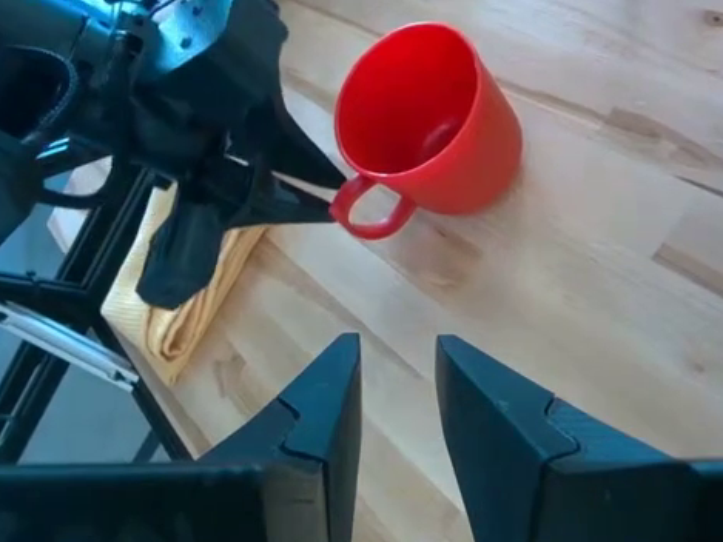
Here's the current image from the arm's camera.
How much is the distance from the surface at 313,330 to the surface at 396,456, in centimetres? ~11.0 cm
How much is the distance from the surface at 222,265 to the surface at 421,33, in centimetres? ~24.2 cm
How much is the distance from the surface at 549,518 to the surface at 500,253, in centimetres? ~26.0 cm
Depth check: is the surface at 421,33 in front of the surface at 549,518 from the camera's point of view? no
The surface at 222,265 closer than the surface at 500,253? no
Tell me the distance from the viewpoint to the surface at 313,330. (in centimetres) ~37.6 cm
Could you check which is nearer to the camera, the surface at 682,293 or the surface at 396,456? the surface at 682,293
